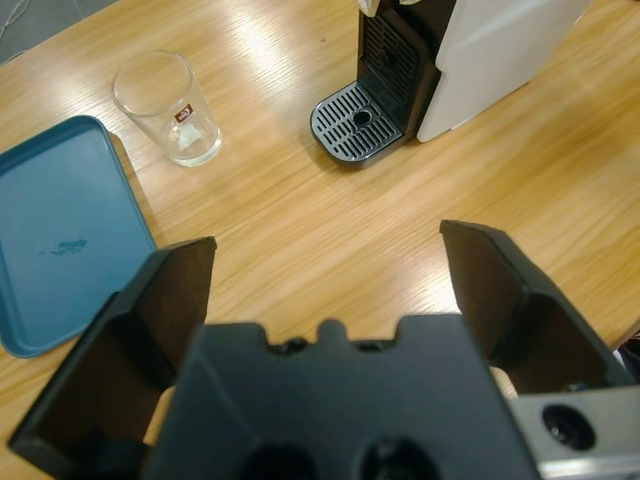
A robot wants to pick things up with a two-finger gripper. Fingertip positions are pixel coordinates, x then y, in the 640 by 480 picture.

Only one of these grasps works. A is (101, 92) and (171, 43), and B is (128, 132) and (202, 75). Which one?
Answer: B

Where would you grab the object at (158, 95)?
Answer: [[123, 126], [204, 77]]

